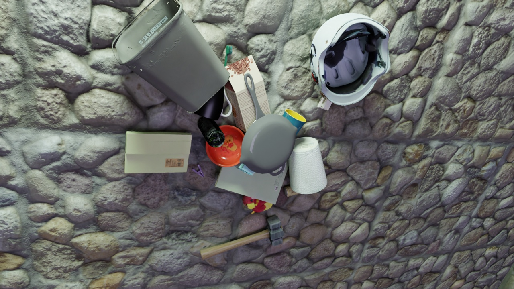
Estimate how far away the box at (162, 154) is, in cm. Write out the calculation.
Edges: (125, 151), (190, 152)
Physical size: about 19.1 cm
Apparent size = sqrt((190 - 125)^2 + (152 - 151)^2) = 65 px
Focal length: about 370 px
Distance from the camera = focal length * physical size / apparent size = 370 * 19.1 / 65 = 108.7 cm
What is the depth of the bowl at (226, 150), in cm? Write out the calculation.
Edges: (224, 125), (224, 167)
Physical size: about 13.2 cm
Apparent size = 167 - 125 = 42 px
Distance from the camera = focal length * physical size / apparent size = 370 * 13.2 / 42 = 116.3 cm
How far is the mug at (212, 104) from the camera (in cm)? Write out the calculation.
Edges: (194, 113), (224, 87)
Physical size: about 11.5 cm
Apparent size = sqrt((224 - 194)^2 + (113 - 87)^2) = 40 px
Distance from the camera = focal length * physical size / apparent size = 370 * 11.5 / 40 = 106.4 cm
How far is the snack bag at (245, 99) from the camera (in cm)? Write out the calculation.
Edges: (227, 65), (245, 131)
Physical size: about 20.3 cm
Apparent size = sqrt((245 - 227)^2 + (131 - 65)^2) = 68 px
Distance from the camera = focal length * physical size / apparent size = 370 * 20.3 / 68 = 110.5 cm
